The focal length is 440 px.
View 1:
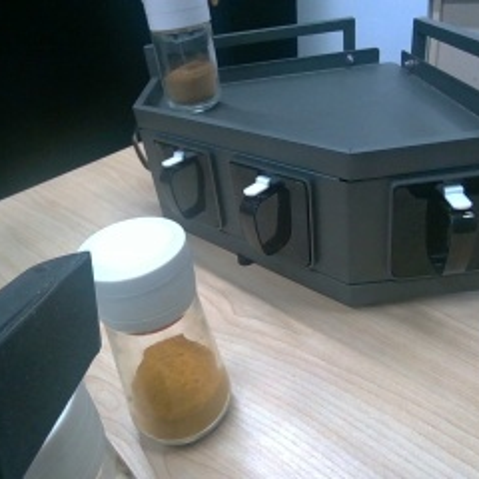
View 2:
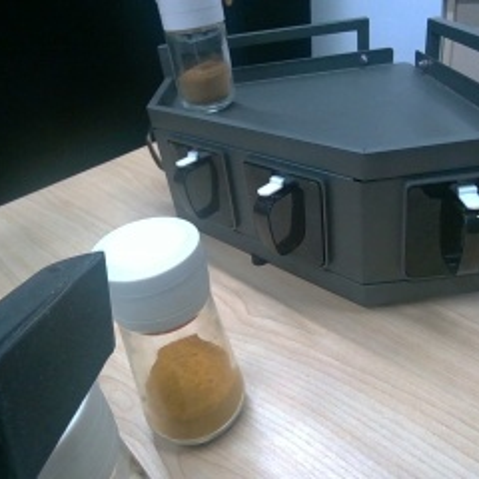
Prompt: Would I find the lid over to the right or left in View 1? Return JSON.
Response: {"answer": "left"}

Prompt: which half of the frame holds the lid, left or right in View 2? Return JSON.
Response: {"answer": "left"}

